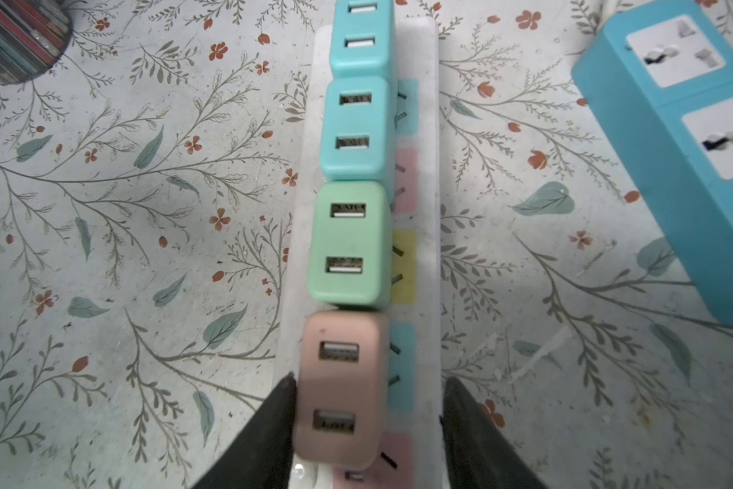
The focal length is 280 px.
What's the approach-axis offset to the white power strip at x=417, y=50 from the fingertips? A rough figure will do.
13 centimeters.
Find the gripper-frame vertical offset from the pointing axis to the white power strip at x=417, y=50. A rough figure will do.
Up 10 centimeters.
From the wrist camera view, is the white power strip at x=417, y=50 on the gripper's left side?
Nope.
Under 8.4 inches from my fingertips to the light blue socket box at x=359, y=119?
Yep.
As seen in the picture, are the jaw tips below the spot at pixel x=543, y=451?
Nope.
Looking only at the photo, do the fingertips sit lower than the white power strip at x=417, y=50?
Yep.
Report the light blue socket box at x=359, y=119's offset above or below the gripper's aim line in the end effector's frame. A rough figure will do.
Up 7 centimeters.
